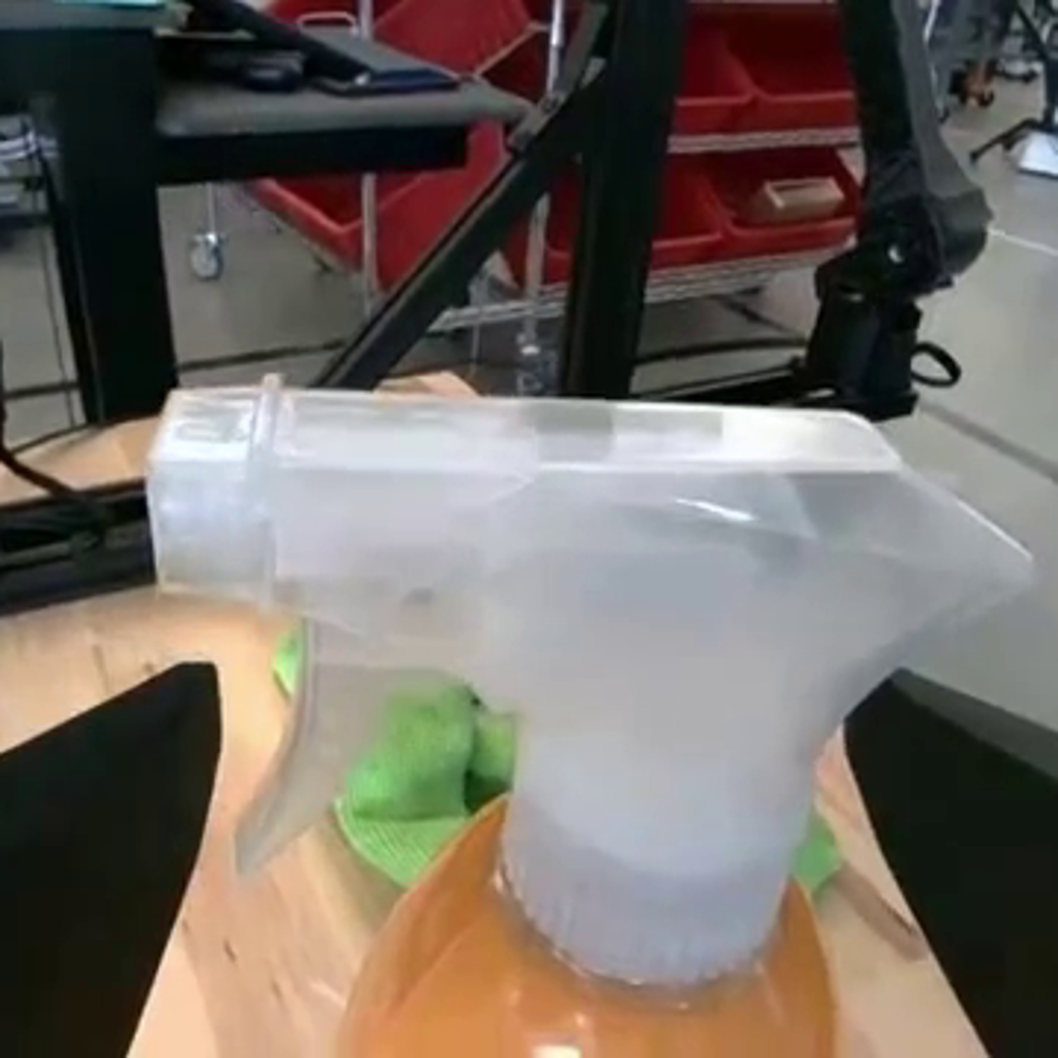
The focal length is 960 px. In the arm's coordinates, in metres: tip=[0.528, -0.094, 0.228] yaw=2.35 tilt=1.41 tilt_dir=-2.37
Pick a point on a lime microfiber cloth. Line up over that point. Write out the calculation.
Lime microfiber cloth: pixel (430, 774)
Spot straight below the gripper: below the image
Offset right in the image ≈ -0.014 m
Offset up in the image ≈ 0.170 m
Image right, in the arm's axes = (cos(yaw), sin(yaw)) = (cos(2.35), sin(2.35)) = (-0.703, 0.711)
Image up, in the arm's axes = (-sin(yaw), cos(yaw)) = (-0.711, -0.703)
Move = offset right * image right + offset up * image up = -0.014 * (-0.703, 0.711) + 0.170 * (-0.711, -0.703) = (-0.111, -0.129) m
Goal = tip + move = (0.528, -0.094) + (-0.111, -0.129) = (0.417, -0.223) m
Length of the move = sqrt((-0.111)^2 + (-0.129)^2) = 0.170 m
Lined up already (within 0.02 m)? 0.170 >= 0.02, so no
